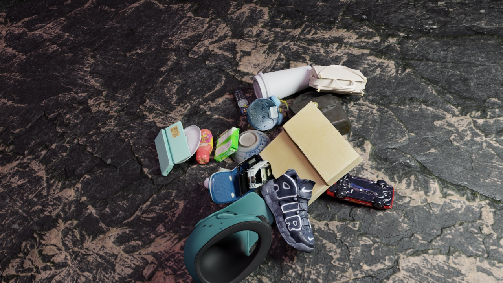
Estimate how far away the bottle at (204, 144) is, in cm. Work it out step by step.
Opposite edges: (208, 129), (201, 164)
Physical size across the line of sight ~ 12.9 cm
Size in pixels = sqrt((208 - 201)**2 + (164 - 129)**2) = 36 px
Focal length ~ 360 px
Depth = focal length * physical size / size in pixels = 360 * 12.9 / 36 = 129.0 cm
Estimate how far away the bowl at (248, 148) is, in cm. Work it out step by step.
Opposite edges: (231, 155), (268, 137)
Physical size across the line of sight ~ 14.8 cm
Size in pixels = sqrt((268 - 231)**2 + (155 - 137)**2) = 41 px
Depth = focal length * physical size / size in pixels = 360 * 14.8 / 41 = 130.0 cm
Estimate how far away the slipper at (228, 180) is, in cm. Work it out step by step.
Opposite edges: (248, 161), (213, 201)
Physical size across the line of sight ~ 16.0 cm
Size in pixels = sqrt((248 - 213)**2 + (201 - 161)**2) = 53 px
Depth = focal length * physical size / size in pixels = 360 * 16.0 / 53 = 108.7 cm
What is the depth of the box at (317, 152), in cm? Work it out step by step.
Opposite edges: (283, 124), (335, 183)
Physical size across the line of sight ~ 24.3 cm
Size in pixels = sqrt((335 - 283)**2 + (183 - 124)**2) = 79 px
Depth = focal length * physical size / size in pixels = 360 * 24.3 / 79 = 110.7 cm
